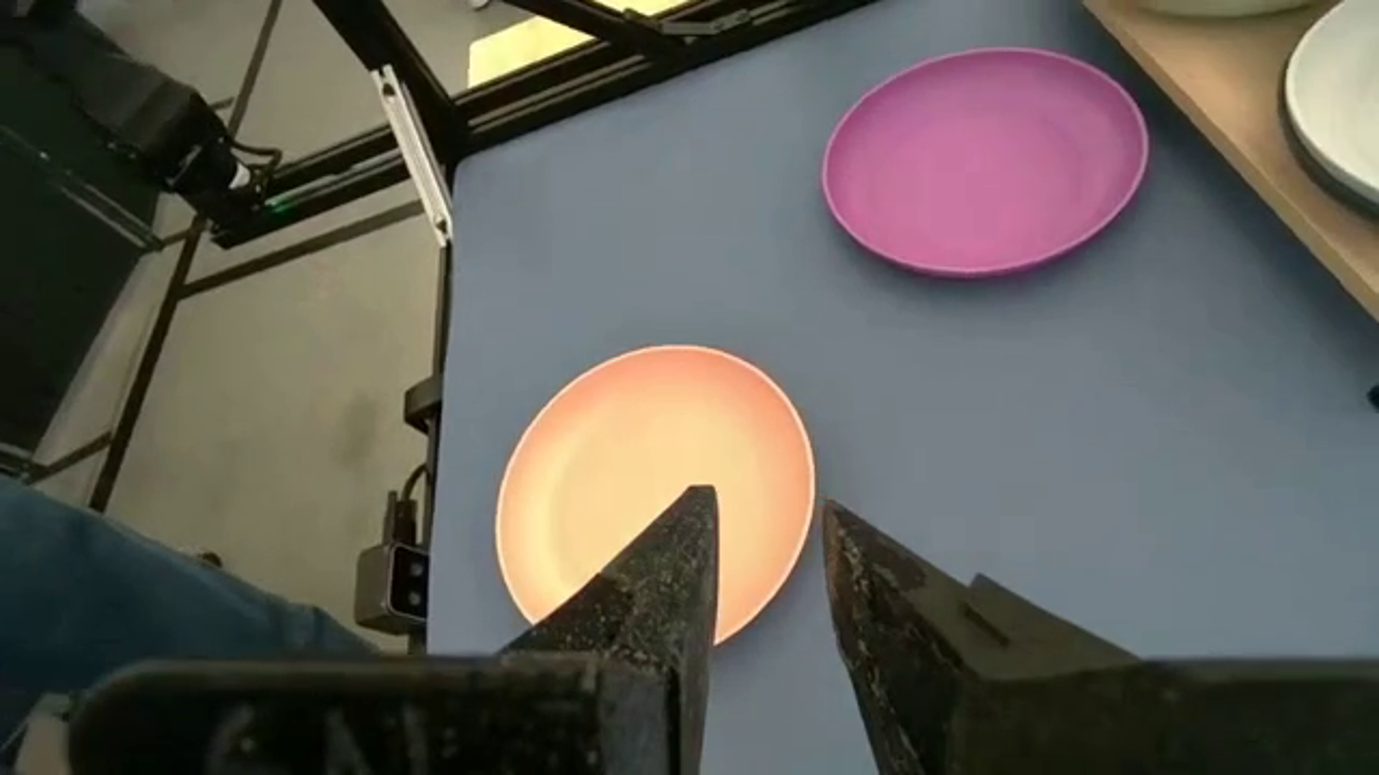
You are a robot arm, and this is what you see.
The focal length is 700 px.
The span of the purple plate from edge to edge is 19.3 centimetres.
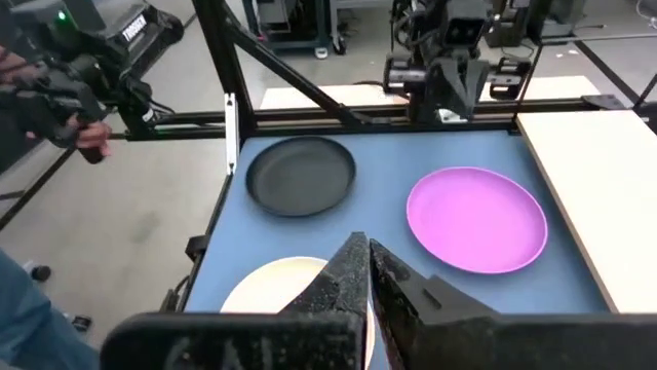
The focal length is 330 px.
The span of the black plate at (302, 171) from edge to edge is 18.8 centimetres.
